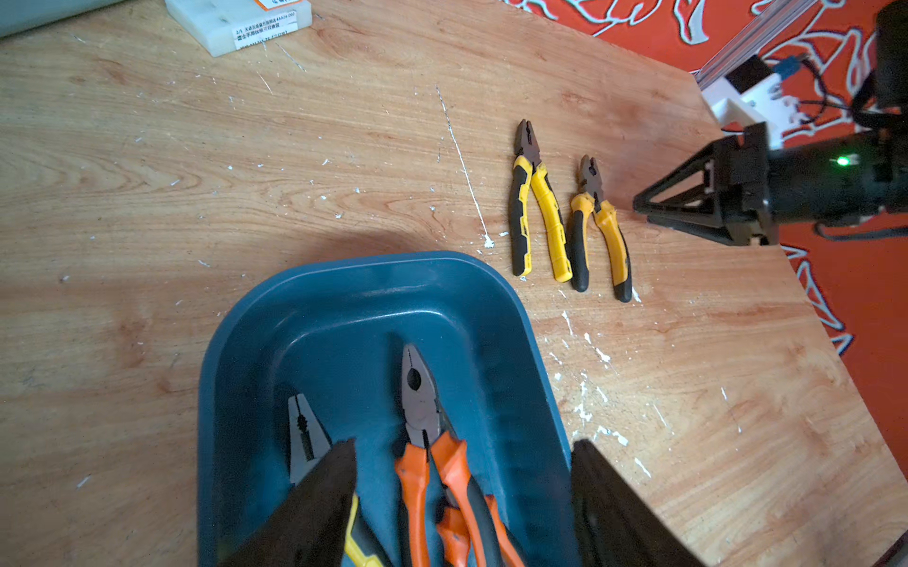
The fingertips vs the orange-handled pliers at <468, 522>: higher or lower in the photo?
In the photo, the fingertips appear higher than the orange-handled pliers at <468, 522>.
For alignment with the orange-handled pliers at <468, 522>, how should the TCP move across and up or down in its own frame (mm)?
Move the gripper 6 mm to the right and 105 mm down.
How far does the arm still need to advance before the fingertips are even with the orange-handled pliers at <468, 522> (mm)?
The orange-handled pliers at <468, 522> is 36 mm ahead.
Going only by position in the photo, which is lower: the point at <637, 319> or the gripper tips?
The gripper tips are lower in the photo.
